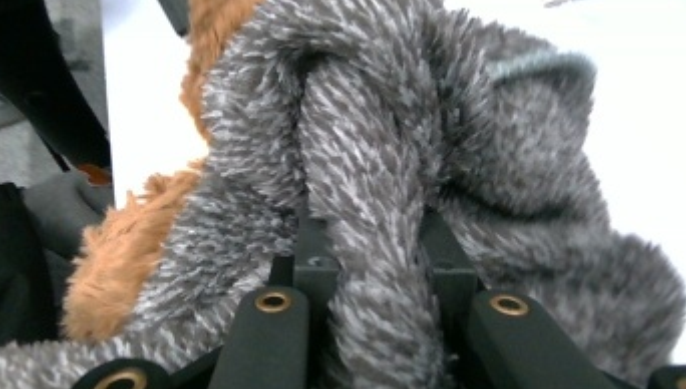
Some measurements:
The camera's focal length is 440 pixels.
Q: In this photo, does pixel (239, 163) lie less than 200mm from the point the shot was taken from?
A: Yes
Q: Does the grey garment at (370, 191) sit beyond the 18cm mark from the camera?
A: No
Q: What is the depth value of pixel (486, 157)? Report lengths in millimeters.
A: 93
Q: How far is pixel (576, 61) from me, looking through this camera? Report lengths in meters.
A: 0.097
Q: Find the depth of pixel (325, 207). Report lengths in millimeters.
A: 84
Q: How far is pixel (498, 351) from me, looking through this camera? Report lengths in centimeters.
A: 6.0
